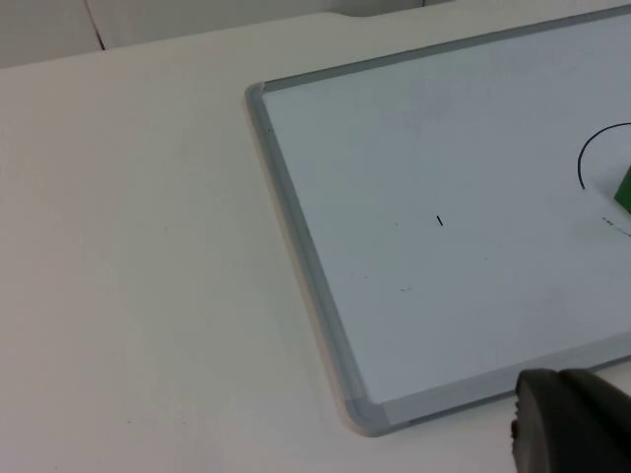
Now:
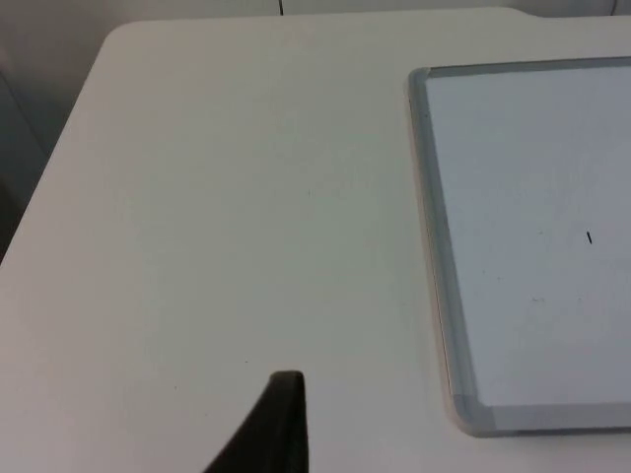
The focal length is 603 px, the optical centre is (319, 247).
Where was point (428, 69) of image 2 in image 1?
[262, 84]
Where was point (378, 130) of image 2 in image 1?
[224, 152]
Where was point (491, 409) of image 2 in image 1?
[382, 406]
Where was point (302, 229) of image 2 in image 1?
[164, 267]
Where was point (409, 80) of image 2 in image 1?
[246, 98]
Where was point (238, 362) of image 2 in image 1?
[119, 424]
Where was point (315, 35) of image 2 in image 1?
[143, 66]
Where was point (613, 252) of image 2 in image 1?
[463, 230]
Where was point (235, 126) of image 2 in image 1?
[72, 173]
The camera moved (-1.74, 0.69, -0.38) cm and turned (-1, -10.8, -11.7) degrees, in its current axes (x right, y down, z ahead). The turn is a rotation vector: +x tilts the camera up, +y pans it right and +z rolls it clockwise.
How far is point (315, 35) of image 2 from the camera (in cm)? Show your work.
In image 1: (143, 66)
Lens distortion: small
With the camera's turn undone = (143, 66) rotated by (1, 10.8, 11.7) degrees = (300, 40)
Shift in x = 300 − 315 = -15 px
Pixels from centre = 300 − 319 = -19 px
Depth = (focal length × move right − pixels from centre × move ahead) / shift = (603 × (-1.74) − (-19) × (-0.38)) / (-15) = (-1049.22 − 7.22) / (-15) = -1056.44 / (-15) = 70.4 cm
